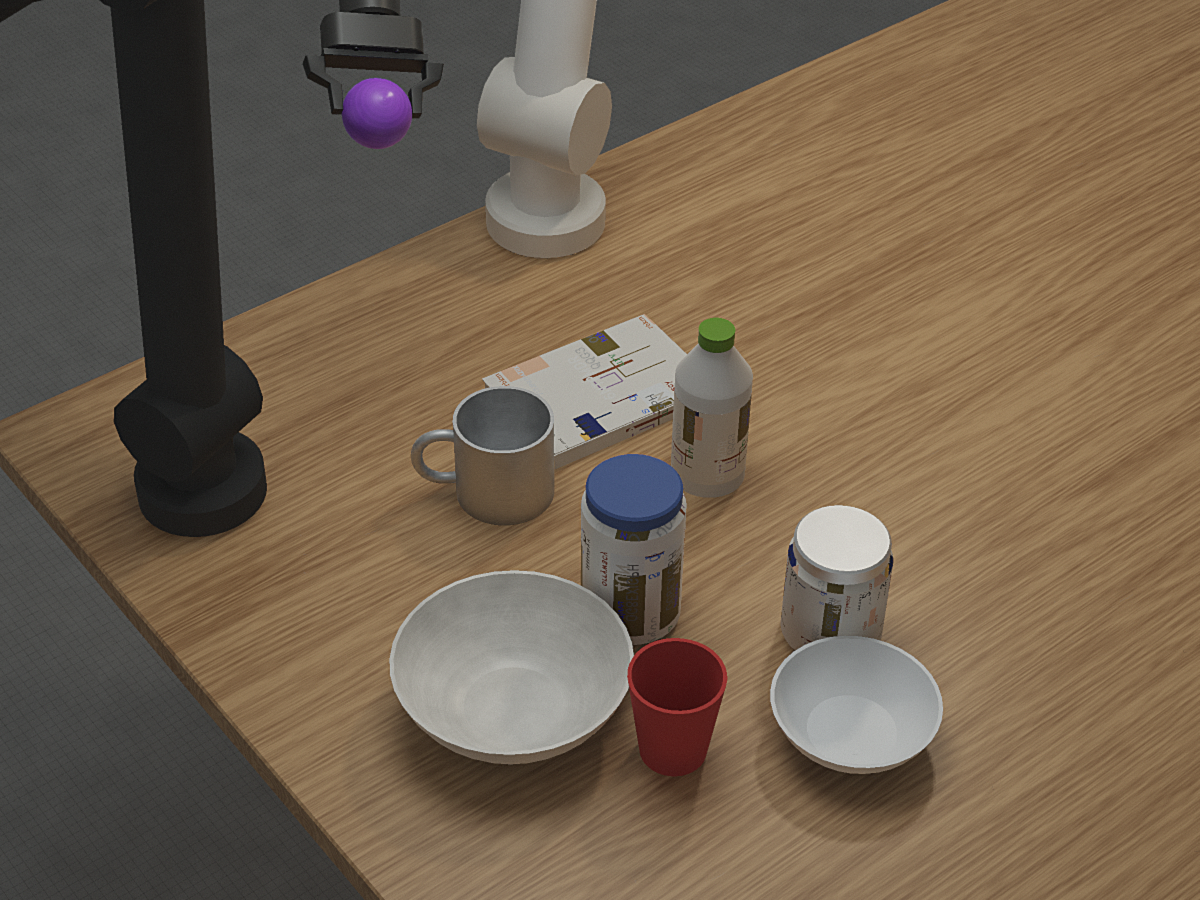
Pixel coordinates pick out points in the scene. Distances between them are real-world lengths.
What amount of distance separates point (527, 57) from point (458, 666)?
0.62m

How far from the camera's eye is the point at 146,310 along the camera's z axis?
5.055ft

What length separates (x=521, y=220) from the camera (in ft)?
6.41

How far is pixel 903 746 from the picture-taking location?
4.948 feet

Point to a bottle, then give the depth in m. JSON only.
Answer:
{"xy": [711, 413], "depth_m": 1.654}

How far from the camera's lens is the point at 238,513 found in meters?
1.67

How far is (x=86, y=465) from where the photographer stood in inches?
68.50

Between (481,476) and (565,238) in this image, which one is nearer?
(481,476)

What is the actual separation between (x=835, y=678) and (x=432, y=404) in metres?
0.47

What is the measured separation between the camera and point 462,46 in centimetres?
349.0

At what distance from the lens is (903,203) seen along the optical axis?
204.1cm

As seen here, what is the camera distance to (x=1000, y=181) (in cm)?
207.2

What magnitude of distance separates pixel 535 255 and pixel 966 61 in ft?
1.98

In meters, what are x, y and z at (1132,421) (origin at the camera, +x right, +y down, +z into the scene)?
(0.478, -0.026, 1.798)

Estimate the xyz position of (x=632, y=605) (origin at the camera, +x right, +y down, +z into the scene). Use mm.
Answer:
(25, 121, 1554)

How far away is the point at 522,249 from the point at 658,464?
18.97 inches

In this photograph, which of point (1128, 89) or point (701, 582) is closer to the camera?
point (701, 582)

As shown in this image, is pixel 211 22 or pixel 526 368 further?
pixel 211 22
